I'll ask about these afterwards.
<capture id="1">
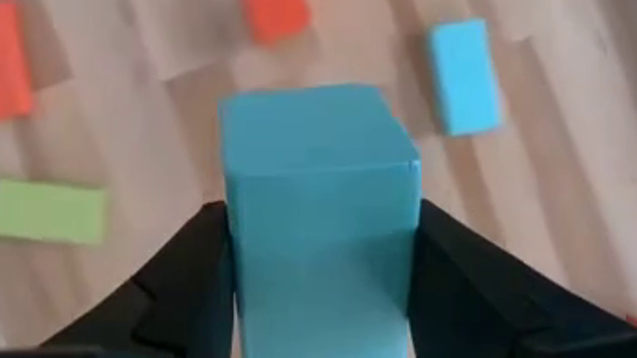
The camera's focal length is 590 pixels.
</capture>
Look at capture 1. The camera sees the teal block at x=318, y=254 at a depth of 9.3 centimeters.
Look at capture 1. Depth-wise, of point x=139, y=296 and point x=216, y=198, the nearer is point x=139, y=296.
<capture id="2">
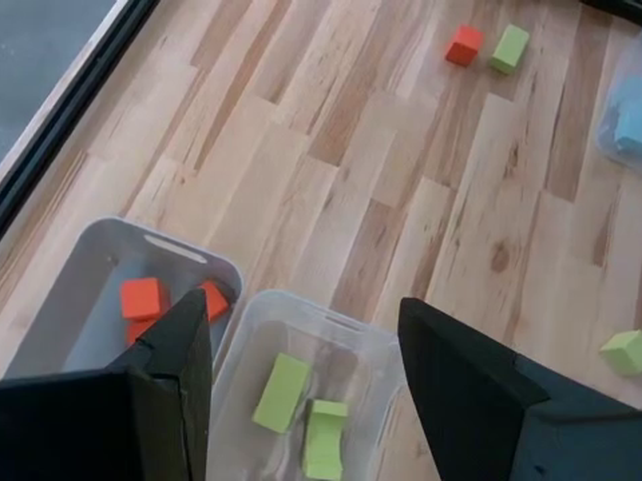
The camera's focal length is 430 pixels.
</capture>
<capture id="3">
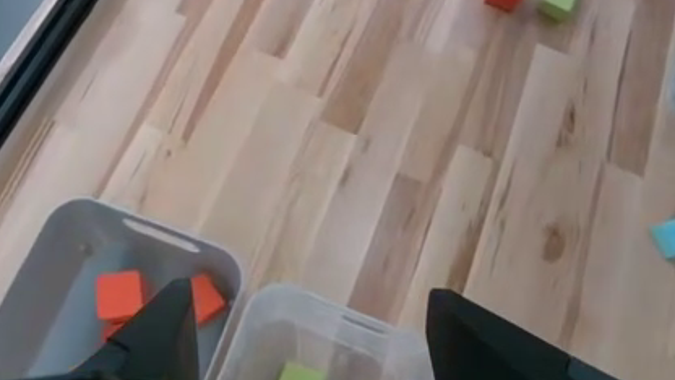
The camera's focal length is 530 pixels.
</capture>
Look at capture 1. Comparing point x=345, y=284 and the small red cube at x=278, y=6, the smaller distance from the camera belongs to point x=345, y=284.
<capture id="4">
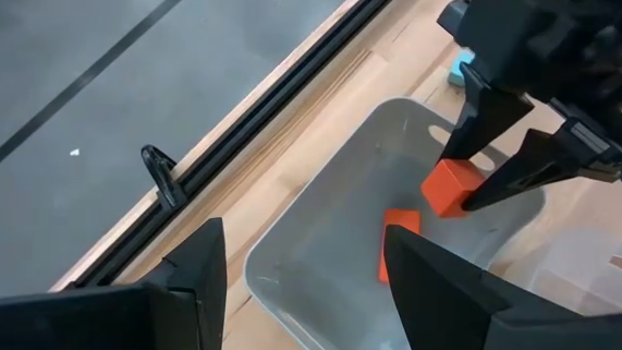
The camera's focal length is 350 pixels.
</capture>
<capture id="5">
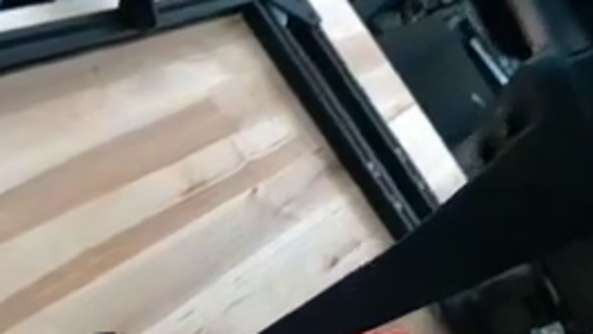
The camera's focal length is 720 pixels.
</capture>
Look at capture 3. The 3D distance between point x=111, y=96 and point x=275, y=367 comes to 27.6 centimeters.
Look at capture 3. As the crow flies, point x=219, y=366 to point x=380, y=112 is 26.6 centimeters.
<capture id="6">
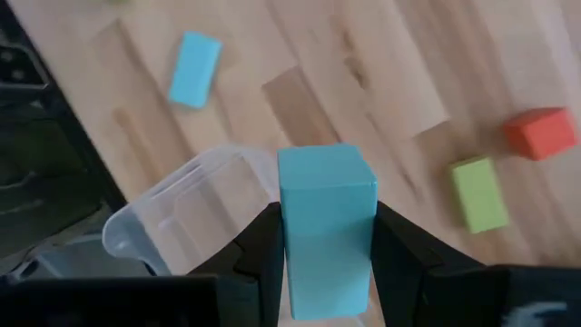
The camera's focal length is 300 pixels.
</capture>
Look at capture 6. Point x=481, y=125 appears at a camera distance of 24.8 centimeters.
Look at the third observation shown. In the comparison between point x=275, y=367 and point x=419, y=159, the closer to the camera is point x=275, y=367.
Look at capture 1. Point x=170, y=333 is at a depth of 6.3 centimeters.
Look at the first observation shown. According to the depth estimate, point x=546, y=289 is 7.5 centimeters from the camera.
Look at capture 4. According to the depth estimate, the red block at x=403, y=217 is 30.2 centimeters from the camera.
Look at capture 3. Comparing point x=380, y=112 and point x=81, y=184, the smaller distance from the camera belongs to point x=81, y=184.
